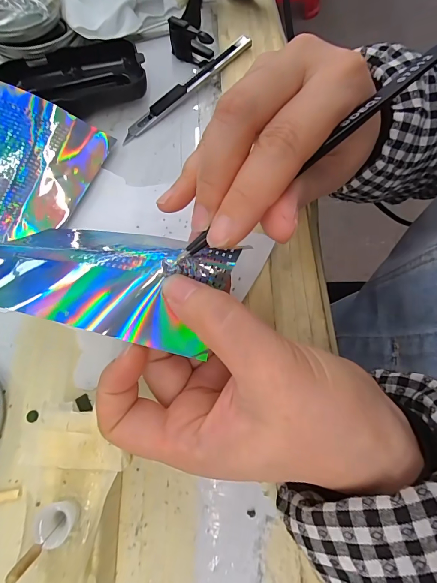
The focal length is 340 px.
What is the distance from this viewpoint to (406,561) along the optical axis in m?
0.123

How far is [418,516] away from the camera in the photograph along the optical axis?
123 millimetres

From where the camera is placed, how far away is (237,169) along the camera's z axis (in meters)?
0.124

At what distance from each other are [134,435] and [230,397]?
4.4 centimetres

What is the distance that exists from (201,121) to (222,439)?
0.229 m

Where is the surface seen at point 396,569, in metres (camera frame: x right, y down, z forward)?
(0.059, 0.092, 0.124)

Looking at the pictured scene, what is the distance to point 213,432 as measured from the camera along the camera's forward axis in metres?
0.135

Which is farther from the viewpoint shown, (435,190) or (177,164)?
(435,190)

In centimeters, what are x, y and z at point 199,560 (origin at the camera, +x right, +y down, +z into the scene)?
(-1.0, 13.1, 17.9)

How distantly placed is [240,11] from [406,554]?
0.387 meters

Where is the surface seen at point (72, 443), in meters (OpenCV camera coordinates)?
(-0.067, 0.069, 0.160)

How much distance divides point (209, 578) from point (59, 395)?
4.71 inches

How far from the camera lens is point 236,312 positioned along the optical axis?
12.6 cm

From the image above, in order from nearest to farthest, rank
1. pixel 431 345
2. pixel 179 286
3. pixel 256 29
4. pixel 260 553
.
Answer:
pixel 179 286, pixel 260 553, pixel 431 345, pixel 256 29

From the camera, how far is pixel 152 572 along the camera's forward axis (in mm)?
177

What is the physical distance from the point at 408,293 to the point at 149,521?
21.3 centimetres

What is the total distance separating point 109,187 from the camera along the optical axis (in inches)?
9.23

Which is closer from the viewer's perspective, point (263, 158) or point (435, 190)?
point (263, 158)

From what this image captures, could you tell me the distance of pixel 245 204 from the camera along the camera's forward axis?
121 mm

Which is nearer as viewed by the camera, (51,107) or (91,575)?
(91,575)

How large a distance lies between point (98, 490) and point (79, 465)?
13mm

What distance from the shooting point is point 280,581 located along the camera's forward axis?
177 millimetres

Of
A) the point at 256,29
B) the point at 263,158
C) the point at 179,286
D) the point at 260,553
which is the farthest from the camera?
the point at 256,29
